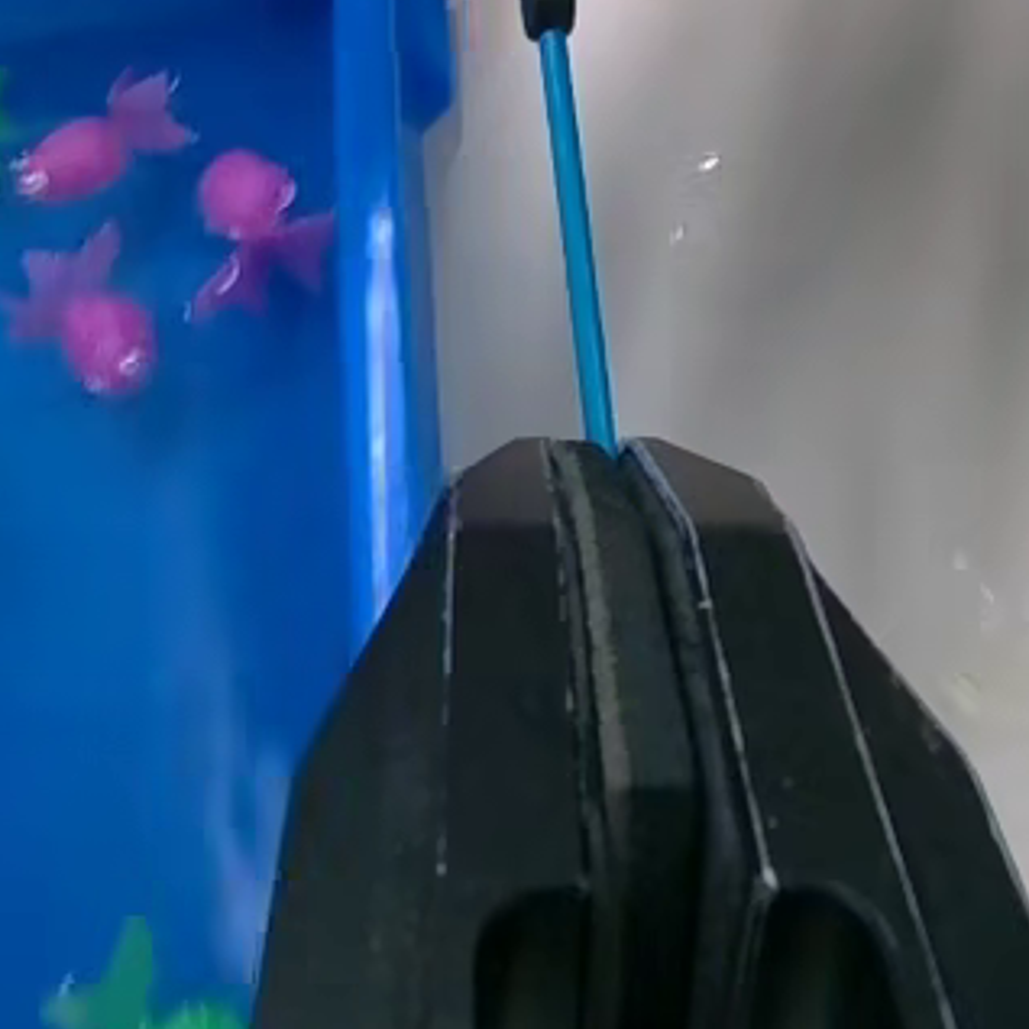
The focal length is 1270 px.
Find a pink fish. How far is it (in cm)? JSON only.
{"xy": [88, 153], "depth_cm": 27.4}
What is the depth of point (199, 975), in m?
0.205
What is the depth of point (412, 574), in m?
0.071
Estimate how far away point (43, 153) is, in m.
0.276
